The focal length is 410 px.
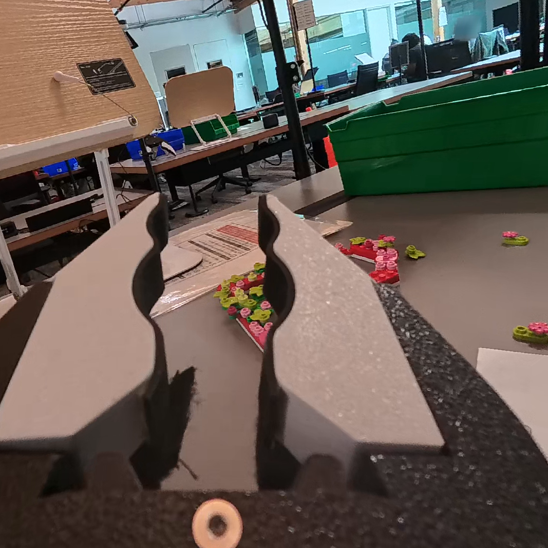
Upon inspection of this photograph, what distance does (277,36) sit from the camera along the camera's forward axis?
66.7 cm

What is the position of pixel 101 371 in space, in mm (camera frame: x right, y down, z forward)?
(-31, 17, 71)

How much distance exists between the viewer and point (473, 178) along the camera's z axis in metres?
0.495

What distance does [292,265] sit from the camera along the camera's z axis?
0.102 metres

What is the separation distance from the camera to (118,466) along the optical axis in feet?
0.192

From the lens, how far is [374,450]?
0.224 feet

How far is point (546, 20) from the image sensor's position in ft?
4.991

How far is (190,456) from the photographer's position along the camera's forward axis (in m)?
0.213

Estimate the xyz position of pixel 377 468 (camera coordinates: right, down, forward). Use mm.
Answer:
(14, 27, 66)

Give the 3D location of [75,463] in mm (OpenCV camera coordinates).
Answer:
(-31, 29, 62)

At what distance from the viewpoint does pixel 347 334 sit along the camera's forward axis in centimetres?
8.6

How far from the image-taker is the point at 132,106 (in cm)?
47.2
